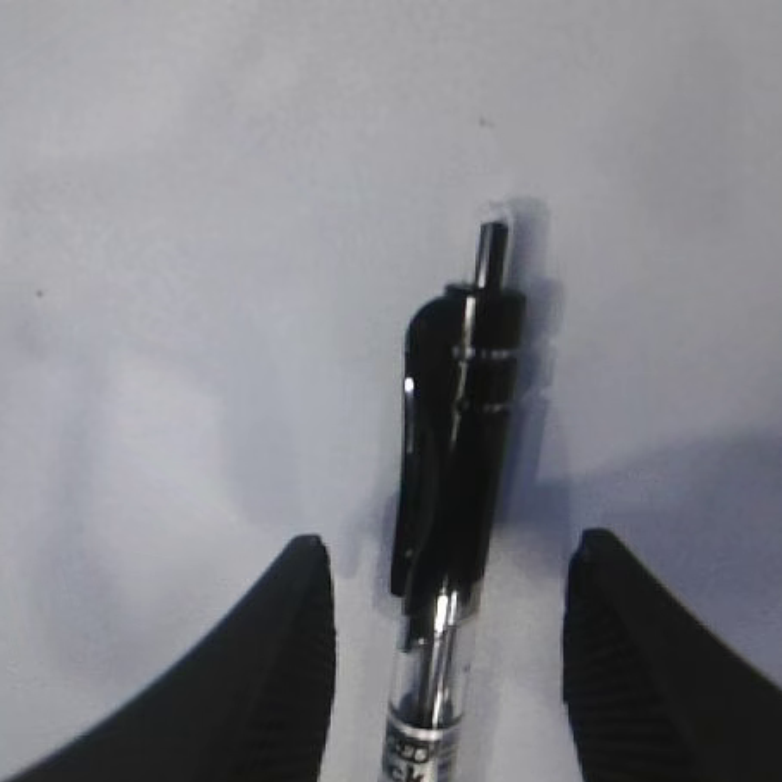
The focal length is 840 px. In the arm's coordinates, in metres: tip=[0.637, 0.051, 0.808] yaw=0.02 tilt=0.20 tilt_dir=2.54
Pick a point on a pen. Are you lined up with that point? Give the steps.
Pen: at (465, 335)
Where the gripper would land: (442, 556)
Error right in the picture ~ 0.003 m
Error up in the picture ~ 0.032 m
Picture right, in the arm's axes = (cos(yaw), sin(yaw)) = (cos(0.02), sin(0.02)) = (1.000, 0.020)
Picture up, in the arm's axes = (-sin(yaw), cos(yaw)) = (-0.020, 1.000)
Move = error right * picture right + error up * picture up = 0.003 * (1.000, 0.020) + 0.032 * (-0.020, 1.000) = (0.002, 0.032) m
New position = tip + move = (0.637, 0.051) + (0.002, 0.032) = (0.639, 0.083) m
Distance to move = sqrt(0.002**2 + 0.032**2) = 0.032 m
Lined up (within 0.02 m)? 0.032 >= 0.02, so no
